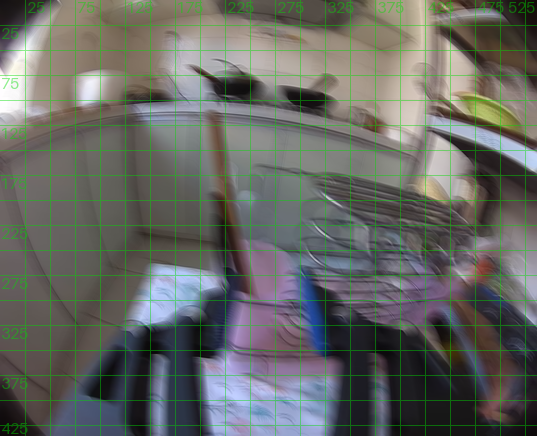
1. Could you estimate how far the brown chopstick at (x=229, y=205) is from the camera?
approximately 0.139 m
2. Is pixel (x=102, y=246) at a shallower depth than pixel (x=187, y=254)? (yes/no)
yes
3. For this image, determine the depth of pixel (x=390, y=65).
approximately 0.993 m
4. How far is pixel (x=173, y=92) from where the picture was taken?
approximately 1.153 m
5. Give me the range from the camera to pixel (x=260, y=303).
approximately 0.137 m
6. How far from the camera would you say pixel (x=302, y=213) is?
approximately 1.069 m
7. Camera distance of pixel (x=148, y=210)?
approximately 1.016 m
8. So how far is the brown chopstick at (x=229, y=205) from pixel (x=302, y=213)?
approximately 0.951 m
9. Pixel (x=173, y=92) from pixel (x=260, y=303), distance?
approximately 1.565 m
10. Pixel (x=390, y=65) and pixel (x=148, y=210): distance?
approximately 1.911 m
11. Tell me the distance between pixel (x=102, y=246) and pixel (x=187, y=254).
approximately 0.472 m
